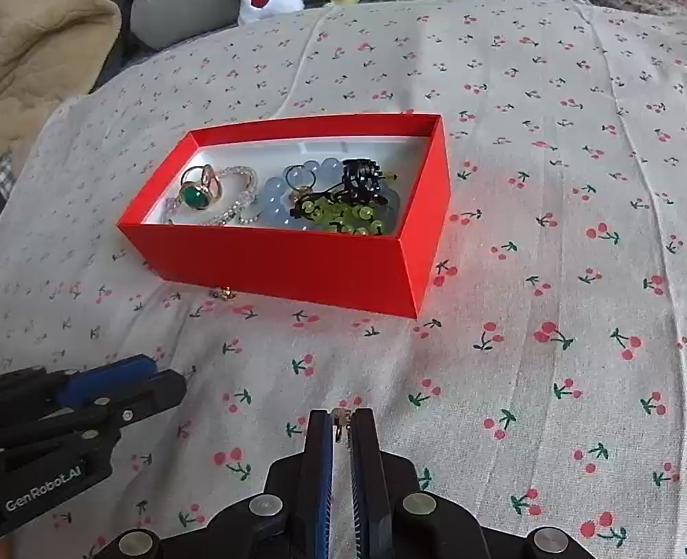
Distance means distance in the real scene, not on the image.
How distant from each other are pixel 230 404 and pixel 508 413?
125mm

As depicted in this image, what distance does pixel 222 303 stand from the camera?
23.8 centimetres

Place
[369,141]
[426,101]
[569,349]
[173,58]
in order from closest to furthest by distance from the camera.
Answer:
1. [569,349]
2. [369,141]
3. [426,101]
4. [173,58]

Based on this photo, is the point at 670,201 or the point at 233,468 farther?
the point at 670,201

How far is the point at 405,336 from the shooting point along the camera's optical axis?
0.19m

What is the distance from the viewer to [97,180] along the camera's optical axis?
40.5 cm

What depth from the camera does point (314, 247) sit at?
0.18 meters

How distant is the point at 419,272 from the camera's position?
19.5 centimetres

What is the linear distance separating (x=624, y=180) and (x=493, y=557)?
24.0cm

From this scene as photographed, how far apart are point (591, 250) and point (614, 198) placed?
0.142 ft

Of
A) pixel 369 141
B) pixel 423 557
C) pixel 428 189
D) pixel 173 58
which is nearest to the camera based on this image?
pixel 423 557

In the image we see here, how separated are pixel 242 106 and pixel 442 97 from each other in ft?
0.67

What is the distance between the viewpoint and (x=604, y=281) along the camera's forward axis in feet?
0.59

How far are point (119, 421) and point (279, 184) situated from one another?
0.15 metres

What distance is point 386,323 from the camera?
201 millimetres

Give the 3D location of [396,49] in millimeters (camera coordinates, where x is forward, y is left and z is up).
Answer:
(355, -49, 218)

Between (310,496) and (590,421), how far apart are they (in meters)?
0.12

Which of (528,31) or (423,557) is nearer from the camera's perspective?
(423,557)

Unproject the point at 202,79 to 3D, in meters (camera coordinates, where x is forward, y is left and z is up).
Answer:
(0.442, 0.165, 0.240)

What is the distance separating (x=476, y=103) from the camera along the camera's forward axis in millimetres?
300

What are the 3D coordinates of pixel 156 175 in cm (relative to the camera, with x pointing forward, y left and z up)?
(25.5, 12.3, 7.1)

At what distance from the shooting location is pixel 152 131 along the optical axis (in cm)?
43.3

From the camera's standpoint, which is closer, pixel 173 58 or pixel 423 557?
pixel 423 557
